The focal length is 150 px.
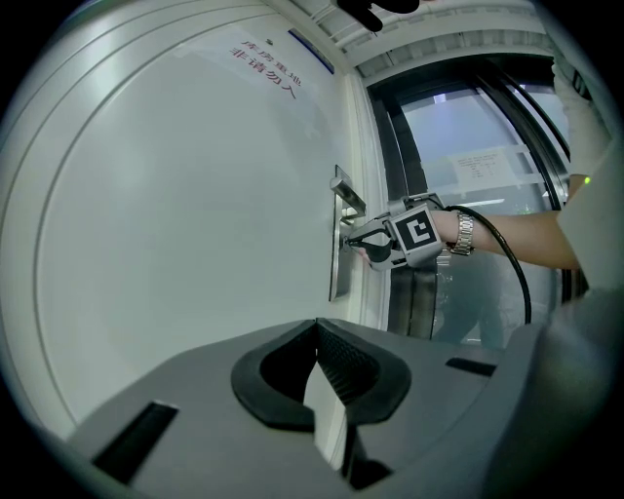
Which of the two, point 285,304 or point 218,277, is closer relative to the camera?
point 218,277

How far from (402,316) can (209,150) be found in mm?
752

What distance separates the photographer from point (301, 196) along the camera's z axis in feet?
0.837

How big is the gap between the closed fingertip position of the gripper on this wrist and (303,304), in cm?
14.1

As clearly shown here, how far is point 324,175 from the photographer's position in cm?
30.8

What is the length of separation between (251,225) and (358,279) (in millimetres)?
276

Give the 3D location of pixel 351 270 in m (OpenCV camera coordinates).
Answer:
(0.095, 0.054, 0.349)

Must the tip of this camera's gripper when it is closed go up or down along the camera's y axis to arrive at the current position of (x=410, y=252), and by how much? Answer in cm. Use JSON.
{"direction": "up", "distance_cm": 4.7}

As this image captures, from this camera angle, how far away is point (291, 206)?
0.774 feet

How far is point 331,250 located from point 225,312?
22.6 centimetres

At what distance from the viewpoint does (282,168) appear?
22.5cm

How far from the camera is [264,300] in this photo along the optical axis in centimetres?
19.1

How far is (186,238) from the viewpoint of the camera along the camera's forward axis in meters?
0.124

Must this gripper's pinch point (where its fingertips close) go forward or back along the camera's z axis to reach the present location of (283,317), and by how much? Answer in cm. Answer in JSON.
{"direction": "forward", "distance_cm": 9.9}

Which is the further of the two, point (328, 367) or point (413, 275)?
point (413, 275)

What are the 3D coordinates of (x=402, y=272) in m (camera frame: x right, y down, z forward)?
(0.373, 0.101, 0.553)

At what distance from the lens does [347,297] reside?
339mm

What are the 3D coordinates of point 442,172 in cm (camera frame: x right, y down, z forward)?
(65.2, -37.9, 54.8)

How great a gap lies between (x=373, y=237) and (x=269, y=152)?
32.5 cm

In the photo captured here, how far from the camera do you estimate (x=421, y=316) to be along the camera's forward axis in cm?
53.8

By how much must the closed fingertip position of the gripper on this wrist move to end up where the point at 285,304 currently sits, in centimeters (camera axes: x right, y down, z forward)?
(-5.0, 3.3, 10.5)

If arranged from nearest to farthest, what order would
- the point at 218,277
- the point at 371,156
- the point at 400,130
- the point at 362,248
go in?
the point at 218,277
the point at 362,248
the point at 371,156
the point at 400,130

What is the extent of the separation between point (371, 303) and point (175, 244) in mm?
411

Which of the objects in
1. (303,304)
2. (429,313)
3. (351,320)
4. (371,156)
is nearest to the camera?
(303,304)

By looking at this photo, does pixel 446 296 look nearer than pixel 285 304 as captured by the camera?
No

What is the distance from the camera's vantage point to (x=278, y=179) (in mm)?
219

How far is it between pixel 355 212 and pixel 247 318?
0.926 ft
